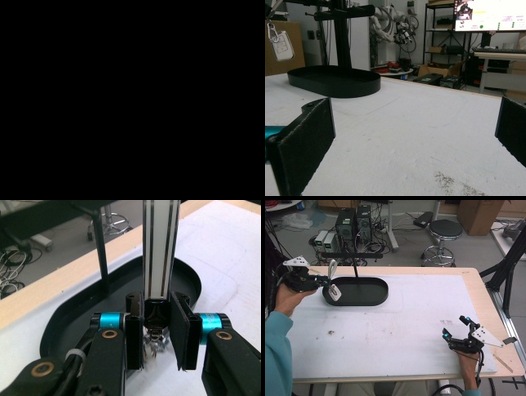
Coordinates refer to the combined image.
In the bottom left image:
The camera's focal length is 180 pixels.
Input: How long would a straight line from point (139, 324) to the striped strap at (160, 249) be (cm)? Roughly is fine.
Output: 4 centimetres
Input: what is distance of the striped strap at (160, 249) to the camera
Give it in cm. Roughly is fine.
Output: 9 centimetres
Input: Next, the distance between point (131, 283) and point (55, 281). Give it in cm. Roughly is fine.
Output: 17 centimetres
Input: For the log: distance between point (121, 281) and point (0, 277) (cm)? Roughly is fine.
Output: 133 centimetres
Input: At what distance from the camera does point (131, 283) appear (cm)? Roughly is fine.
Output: 36 centimetres
